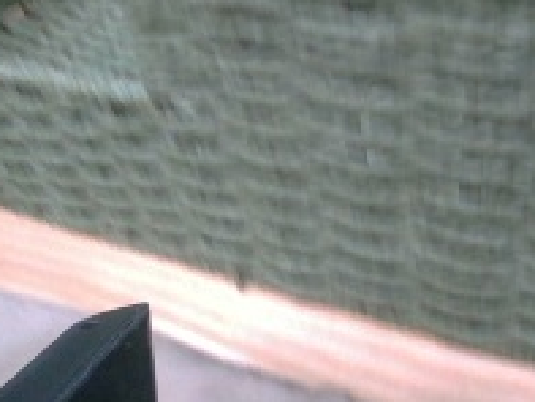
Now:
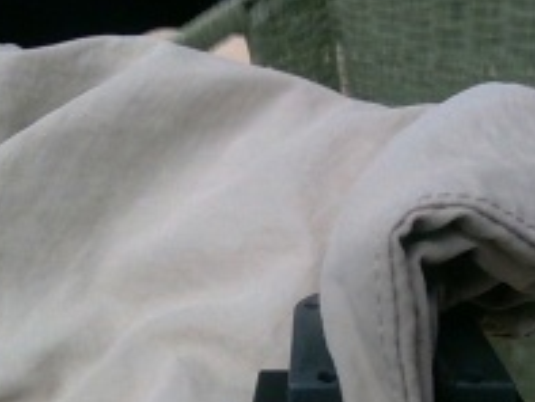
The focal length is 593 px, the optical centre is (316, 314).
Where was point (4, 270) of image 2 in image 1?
out of view
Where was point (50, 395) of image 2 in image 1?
out of view
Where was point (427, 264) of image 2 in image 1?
moved
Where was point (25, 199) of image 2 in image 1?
out of view
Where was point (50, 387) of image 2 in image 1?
out of view
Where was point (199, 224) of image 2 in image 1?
out of view
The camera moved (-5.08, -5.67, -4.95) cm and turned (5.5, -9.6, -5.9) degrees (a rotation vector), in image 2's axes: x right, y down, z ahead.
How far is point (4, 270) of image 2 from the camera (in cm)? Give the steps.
Same point in image 1: out of view, so can't triangulate
Estimated depth: about 15.8 cm
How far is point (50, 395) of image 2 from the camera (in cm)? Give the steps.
Same point in image 1: out of view, so can't triangulate
Estimated depth: about 13.7 cm
